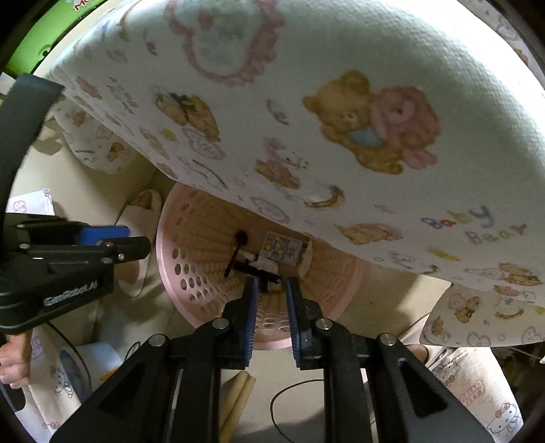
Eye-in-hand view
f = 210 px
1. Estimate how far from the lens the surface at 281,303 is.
13.3 inches
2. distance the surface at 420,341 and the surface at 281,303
9.3 inches
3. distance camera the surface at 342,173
2.6 inches
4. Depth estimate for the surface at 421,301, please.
14.8 inches
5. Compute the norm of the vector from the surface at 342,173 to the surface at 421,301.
19.1 inches
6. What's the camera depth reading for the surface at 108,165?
11.0 inches
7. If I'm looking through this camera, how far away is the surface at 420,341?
8.1 inches
